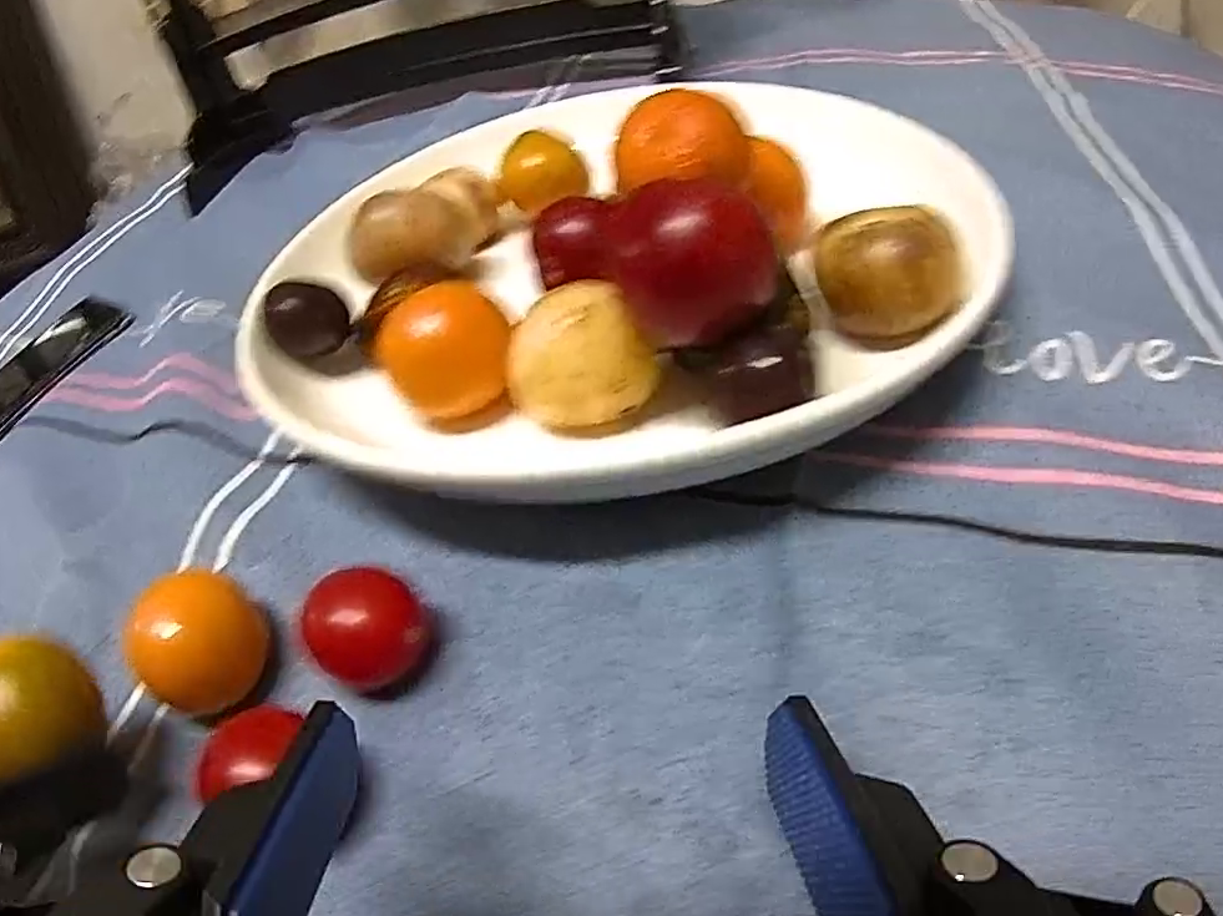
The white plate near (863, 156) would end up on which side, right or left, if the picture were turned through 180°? Left.
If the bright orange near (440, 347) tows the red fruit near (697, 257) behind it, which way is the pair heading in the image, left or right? Left.
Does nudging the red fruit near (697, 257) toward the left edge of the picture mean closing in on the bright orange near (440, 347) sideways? Yes.
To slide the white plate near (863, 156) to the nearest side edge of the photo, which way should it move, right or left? Right.
